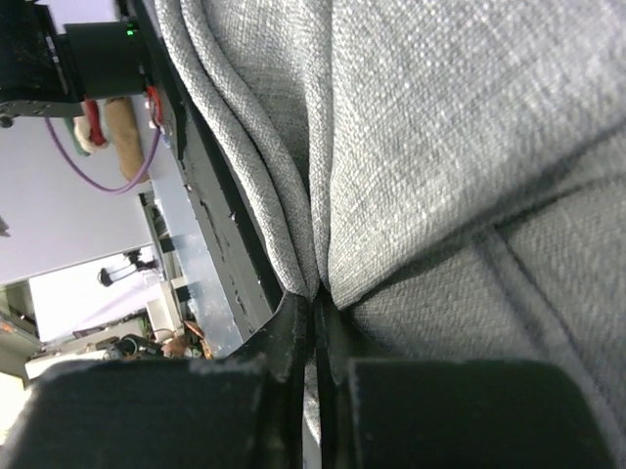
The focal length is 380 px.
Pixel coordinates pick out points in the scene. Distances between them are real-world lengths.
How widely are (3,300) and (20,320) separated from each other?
9.27 inches

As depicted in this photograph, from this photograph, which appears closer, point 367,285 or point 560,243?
point 560,243

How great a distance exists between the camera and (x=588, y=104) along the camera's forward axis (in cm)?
6.6

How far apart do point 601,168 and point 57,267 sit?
249.0 cm

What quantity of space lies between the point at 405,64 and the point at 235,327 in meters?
0.328

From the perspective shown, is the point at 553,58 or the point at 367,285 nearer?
the point at 553,58

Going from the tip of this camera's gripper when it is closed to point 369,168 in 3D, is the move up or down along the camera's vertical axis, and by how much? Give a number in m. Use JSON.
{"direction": "up", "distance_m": 0.038}

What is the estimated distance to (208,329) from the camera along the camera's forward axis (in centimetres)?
59.7

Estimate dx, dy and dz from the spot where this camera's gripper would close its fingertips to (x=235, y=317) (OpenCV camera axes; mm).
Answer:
(-71, 51, 194)

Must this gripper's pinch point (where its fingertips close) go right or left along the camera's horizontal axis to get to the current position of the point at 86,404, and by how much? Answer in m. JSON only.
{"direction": "left", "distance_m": 0.017}

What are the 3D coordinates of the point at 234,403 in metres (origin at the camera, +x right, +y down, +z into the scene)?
(-0.007, 0.014, 0.032)

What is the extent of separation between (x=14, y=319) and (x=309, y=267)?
4363 mm

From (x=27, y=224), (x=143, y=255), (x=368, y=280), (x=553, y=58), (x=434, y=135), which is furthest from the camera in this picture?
(x=143, y=255)

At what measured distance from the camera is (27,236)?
1.988 meters

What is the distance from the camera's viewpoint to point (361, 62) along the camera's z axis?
97 mm

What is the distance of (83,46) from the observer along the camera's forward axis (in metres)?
0.316

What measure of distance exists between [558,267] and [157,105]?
372 mm

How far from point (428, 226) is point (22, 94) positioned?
13.21 inches

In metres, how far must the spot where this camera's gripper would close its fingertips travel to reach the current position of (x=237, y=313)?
0.199

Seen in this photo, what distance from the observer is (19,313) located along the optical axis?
345.0 centimetres

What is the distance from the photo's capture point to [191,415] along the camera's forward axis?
3.1 centimetres

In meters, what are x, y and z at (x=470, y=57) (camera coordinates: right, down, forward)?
(0.032, -0.037, 0.078)

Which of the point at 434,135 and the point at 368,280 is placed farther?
the point at 368,280

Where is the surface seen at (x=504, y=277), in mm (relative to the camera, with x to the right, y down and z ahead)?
(46, 9, 94)

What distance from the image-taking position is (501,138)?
0.077m

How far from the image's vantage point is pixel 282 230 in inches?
5.21

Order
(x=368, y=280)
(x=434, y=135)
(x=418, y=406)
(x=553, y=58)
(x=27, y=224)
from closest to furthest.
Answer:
(x=418, y=406), (x=553, y=58), (x=434, y=135), (x=368, y=280), (x=27, y=224)
